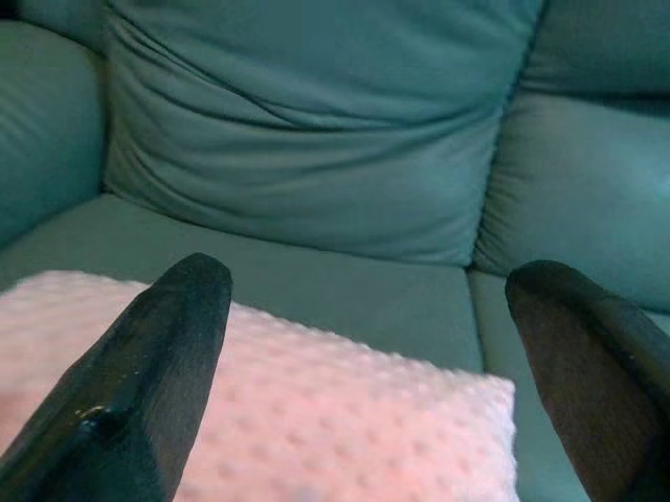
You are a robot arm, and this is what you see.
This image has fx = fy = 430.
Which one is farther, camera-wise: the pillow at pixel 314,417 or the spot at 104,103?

The spot at 104,103.

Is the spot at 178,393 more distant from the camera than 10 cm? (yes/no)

No.

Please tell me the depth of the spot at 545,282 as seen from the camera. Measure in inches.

3.5 in.

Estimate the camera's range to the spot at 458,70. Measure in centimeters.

48.6 cm.

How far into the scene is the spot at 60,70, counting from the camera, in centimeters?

54.3 cm.

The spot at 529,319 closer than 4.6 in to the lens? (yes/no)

Yes.

